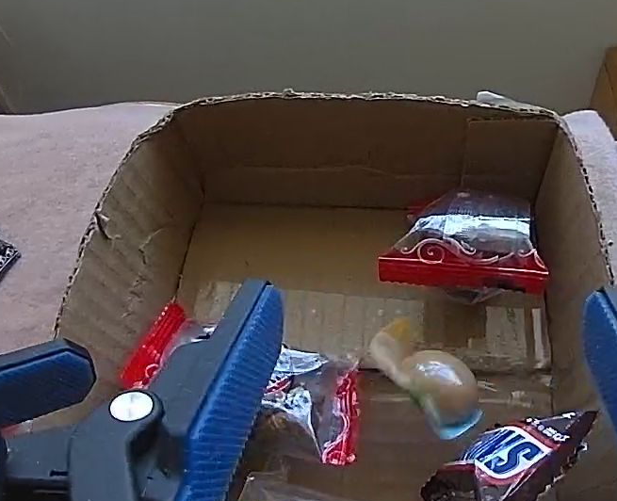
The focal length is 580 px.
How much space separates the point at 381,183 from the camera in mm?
248

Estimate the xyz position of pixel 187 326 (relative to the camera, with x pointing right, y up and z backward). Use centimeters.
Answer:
(-4.8, -3.1, -22.6)

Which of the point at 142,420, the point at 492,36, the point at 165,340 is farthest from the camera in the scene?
the point at 492,36

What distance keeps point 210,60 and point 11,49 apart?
1.167 ft

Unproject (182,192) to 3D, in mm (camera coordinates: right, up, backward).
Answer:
(-57, 24, -256)

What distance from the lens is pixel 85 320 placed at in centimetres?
19.5

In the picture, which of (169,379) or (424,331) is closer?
(169,379)

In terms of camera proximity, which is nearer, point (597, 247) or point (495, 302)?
point (597, 247)

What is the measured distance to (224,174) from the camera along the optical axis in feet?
0.855

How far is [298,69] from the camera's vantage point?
0.765 meters

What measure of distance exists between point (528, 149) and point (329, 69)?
58.4 centimetres

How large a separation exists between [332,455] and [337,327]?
0.216ft

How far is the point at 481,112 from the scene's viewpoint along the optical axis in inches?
8.15

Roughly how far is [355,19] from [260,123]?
50.8cm

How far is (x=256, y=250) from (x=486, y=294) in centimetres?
10.6

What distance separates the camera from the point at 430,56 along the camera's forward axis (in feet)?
2.332

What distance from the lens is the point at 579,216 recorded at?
0.601ft

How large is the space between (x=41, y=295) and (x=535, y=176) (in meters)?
0.237

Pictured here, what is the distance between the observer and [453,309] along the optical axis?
0.226m

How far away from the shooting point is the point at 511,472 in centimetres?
13.7

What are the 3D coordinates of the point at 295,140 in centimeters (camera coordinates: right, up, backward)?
(-0.6, 4.5, -23.9)

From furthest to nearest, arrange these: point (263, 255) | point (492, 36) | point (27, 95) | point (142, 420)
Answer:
1. point (27, 95)
2. point (492, 36)
3. point (263, 255)
4. point (142, 420)

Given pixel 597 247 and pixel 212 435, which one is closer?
pixel 212 435
